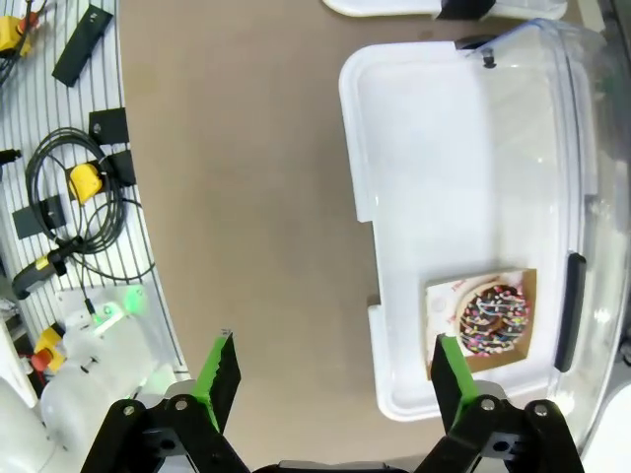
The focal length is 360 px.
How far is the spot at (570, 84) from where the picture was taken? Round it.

~0.33 m

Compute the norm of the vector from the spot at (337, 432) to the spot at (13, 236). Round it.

~0.74 m

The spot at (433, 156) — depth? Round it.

~0.36 m

